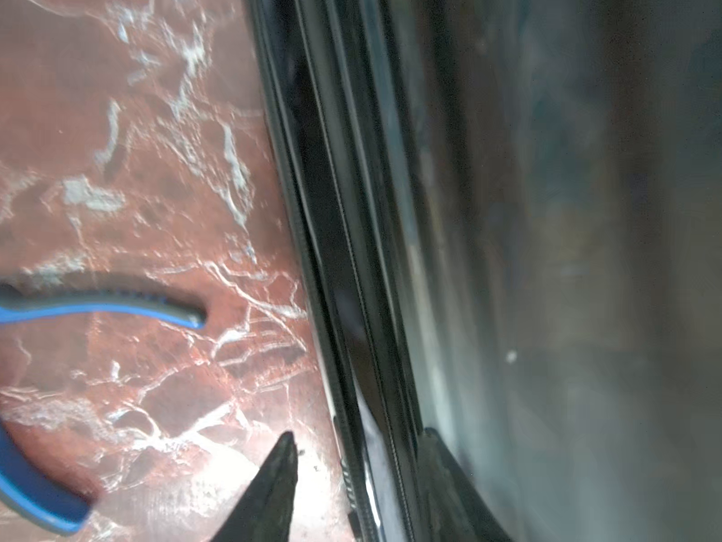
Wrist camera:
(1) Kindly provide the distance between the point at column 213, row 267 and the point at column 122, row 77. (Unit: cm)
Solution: Somewhere around 12.4 centimeters.
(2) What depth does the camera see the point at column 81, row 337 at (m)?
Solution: The camera is 0.176 meters from the point at column 81, row 337.
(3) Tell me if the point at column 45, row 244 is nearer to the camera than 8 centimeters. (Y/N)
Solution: N
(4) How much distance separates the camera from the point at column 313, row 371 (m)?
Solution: Its depth is about 0.219 meters.
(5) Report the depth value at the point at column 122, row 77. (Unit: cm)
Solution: I'd estimate 18.8 centimeters.
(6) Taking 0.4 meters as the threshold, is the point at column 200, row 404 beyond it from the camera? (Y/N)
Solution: N
